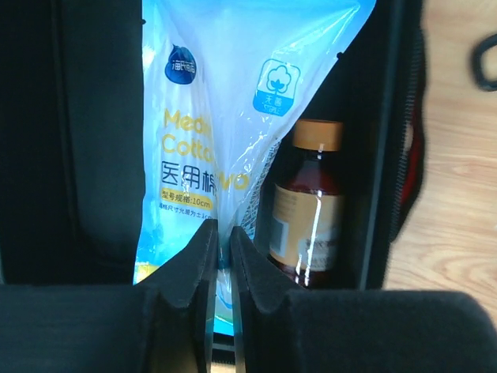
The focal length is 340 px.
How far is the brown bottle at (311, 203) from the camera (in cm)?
19.8
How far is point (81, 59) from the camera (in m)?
0.246
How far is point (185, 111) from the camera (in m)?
0.172
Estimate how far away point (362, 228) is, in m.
0.169
